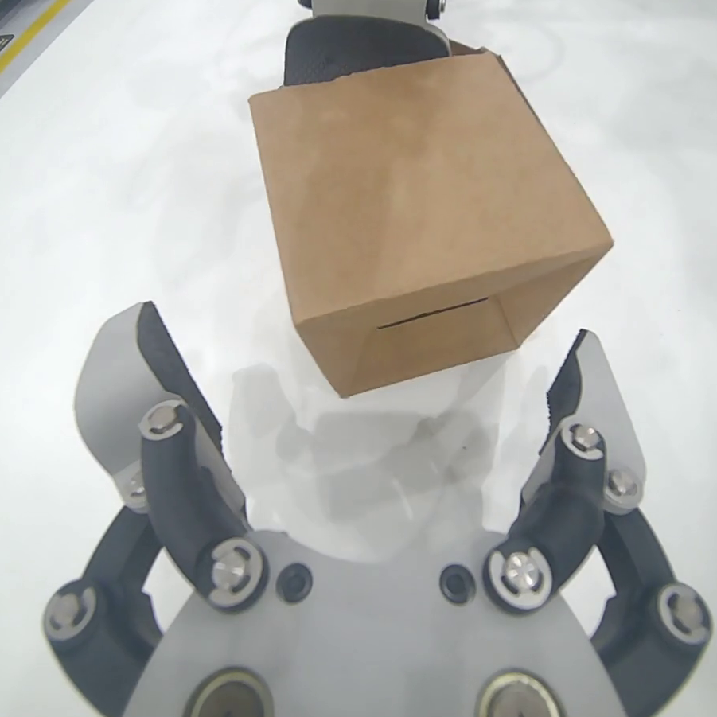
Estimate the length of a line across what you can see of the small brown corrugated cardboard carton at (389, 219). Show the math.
Physical span ≈ 8.0 cm
Endpoints: (278, 251), (570, 170)
Span in the image = √((570 - 278)² + (251 - 170)²) = 303 px
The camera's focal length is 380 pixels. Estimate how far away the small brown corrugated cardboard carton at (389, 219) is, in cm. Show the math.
Depth = focal length · physical span / span in the image = 380 · 8.0 / 303 = 10.0 cm
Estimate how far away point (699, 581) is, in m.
0.127
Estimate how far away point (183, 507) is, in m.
0.067
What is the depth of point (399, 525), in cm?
13.9
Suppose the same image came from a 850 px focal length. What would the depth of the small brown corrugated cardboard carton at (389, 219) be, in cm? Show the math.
Depth = focal length · physical span / span in the image = 850 · 8.0 / 303 = 22.4 cm
